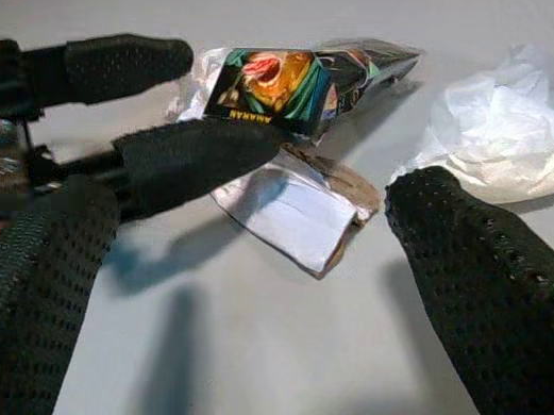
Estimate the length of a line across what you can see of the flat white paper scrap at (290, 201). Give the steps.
Physical size ≈ 3.1 cm
Edges: (263, 241), (312, 170)
Apparent size = √((312 − 263)² + (241 − 170)²) = 86 px
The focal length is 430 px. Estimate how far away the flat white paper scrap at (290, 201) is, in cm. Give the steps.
Depth = focal length × physical size / apparent size = 430 × 3.1 / 86 = 15.5 cm
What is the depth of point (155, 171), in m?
0.12
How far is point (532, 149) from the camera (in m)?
0.13
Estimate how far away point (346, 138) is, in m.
0.19
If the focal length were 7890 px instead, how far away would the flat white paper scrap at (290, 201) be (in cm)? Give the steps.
Depth = focal length × physical size / apparent size = 7890 × 3.1 / 86 = 284.4 cm
